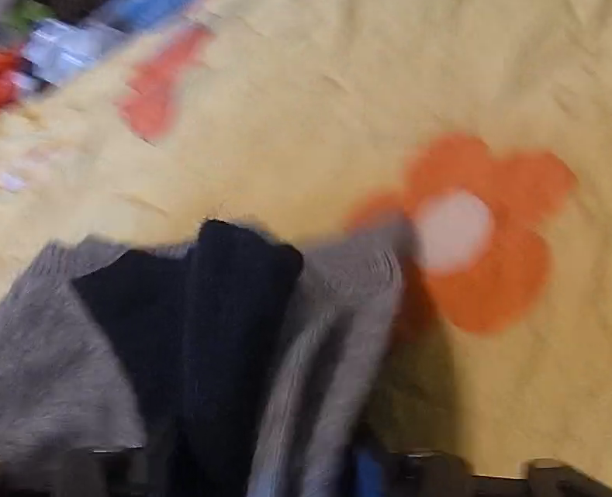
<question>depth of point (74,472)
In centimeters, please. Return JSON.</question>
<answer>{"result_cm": 7.8}</answer>
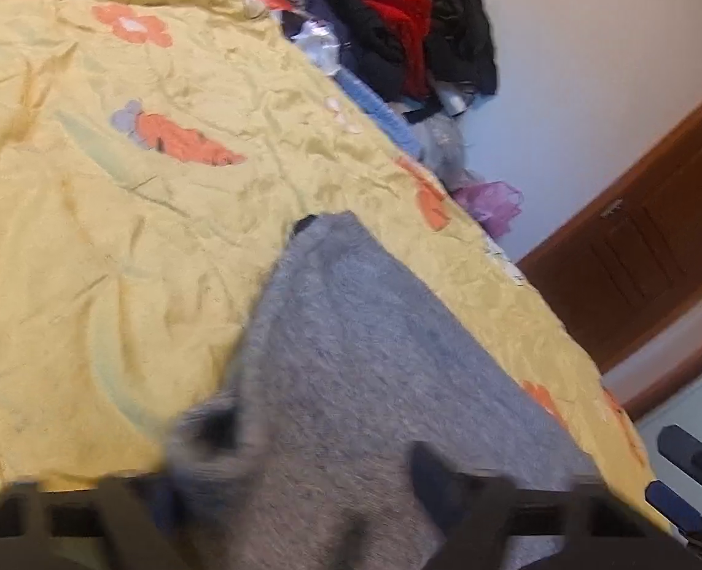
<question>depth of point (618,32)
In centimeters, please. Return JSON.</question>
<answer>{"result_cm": 180.1}</answer>
